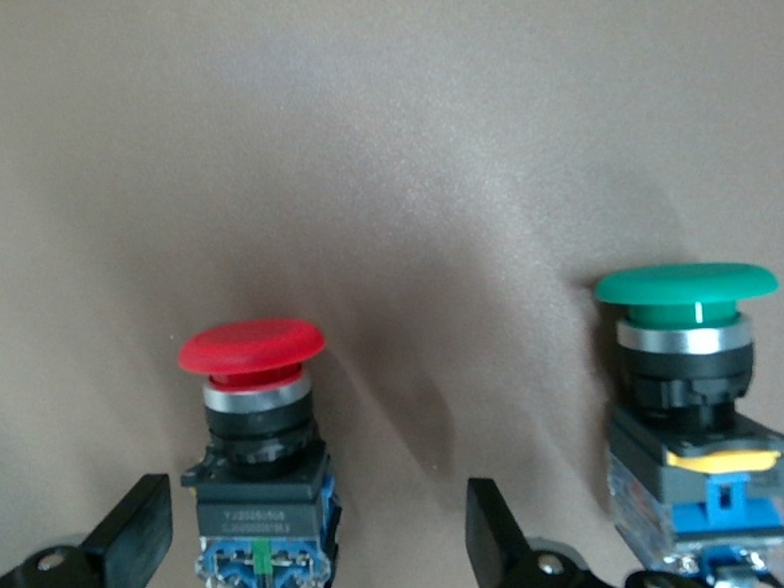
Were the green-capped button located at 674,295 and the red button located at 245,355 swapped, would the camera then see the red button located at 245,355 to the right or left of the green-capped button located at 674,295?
right
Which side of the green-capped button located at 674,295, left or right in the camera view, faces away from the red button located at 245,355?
right
